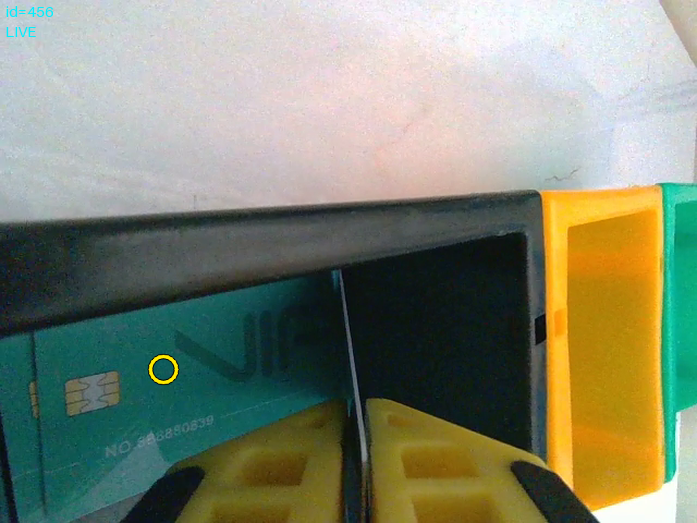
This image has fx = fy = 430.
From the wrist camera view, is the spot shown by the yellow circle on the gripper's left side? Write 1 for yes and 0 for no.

1

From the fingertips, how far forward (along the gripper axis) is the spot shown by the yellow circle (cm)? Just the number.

1.7

